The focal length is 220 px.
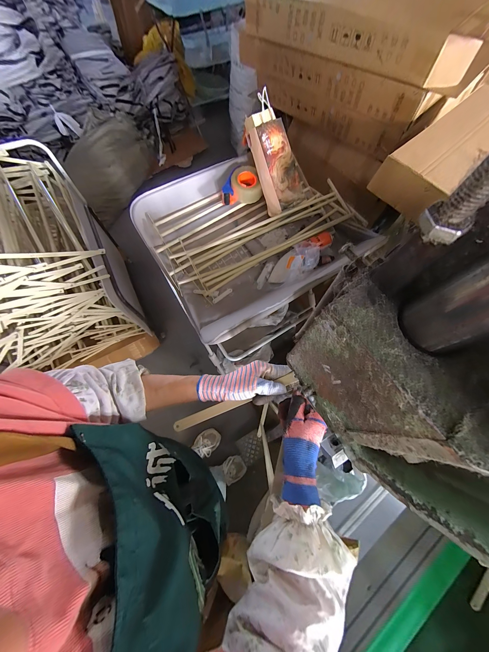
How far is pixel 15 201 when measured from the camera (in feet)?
3.951

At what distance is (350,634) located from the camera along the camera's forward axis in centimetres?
48.4

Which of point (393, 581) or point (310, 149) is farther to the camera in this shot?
point (310, 149)

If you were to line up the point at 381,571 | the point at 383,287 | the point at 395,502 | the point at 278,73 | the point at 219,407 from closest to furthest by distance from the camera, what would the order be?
the point at 383,287 → the point at 219,407 → the point at 381,571 → the point at 278,73 → the point at 395,502

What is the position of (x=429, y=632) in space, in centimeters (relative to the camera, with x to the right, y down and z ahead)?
(41.0, 67.9, 48.8)

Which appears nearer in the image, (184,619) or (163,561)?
(184,619)

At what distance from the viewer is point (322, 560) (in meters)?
0.254

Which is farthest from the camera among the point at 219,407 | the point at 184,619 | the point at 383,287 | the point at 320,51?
the point at 320,51

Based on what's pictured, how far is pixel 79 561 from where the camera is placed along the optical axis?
0.569ft

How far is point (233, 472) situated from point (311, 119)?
1.940m

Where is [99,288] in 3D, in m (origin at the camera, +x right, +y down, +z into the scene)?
(-0.649, -0.166, 0.986)

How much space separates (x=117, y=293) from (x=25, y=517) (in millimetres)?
1074

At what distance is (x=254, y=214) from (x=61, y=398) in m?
0.992

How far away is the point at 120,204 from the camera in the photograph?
206.1 centimetres

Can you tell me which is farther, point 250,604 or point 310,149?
point 310,149

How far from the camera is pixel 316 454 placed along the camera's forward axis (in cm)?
32.0

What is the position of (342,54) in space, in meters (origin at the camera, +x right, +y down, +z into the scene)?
(0.364, -1.011, 0.820)

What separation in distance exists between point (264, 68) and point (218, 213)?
85.7cm

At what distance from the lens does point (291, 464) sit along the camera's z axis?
1.012 ft

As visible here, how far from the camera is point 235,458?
1347 mm

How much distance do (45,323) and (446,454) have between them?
1.362m

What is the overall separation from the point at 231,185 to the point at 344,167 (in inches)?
26.16

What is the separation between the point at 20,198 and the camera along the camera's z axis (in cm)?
120.8
